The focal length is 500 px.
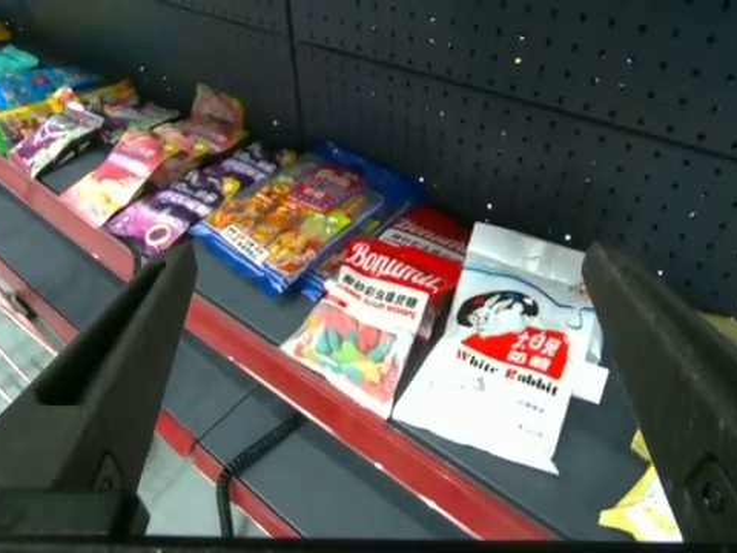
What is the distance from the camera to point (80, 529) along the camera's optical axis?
0.059m

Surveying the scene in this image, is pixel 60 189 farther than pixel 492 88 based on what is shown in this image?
Yes

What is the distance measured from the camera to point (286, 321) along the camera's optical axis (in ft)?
1.699

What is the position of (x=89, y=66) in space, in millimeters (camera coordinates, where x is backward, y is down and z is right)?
(-982, -421, -560)

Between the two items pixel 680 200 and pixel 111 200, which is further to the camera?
pixel 111 200

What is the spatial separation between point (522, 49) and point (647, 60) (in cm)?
10.7

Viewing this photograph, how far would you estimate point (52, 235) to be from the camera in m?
1.180

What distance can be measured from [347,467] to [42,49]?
1.080m

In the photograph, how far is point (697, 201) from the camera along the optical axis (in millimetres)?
469

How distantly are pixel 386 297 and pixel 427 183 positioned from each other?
0.703 ft

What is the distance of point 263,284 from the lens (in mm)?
539

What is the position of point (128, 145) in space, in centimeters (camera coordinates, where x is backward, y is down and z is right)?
(-71.0, -18.9, -34.7)

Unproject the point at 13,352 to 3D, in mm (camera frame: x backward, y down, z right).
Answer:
(-1072, 168, -785)

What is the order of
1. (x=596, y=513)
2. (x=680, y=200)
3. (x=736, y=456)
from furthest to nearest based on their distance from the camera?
(x=680, y=200)
(x=596, y=513)
(x=736, y=456)

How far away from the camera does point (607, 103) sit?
1.526 feet

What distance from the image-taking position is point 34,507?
0.200 ft

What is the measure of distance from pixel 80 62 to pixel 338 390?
939 millimetres

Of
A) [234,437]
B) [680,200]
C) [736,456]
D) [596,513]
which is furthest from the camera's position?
[234,437]

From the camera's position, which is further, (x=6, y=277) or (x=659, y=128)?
(x=6, y=277)

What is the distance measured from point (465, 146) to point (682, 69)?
0.219 m

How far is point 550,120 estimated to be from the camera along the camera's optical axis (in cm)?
50.5

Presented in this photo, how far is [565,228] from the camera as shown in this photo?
569 millimetres

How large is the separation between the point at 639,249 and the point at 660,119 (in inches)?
5.53
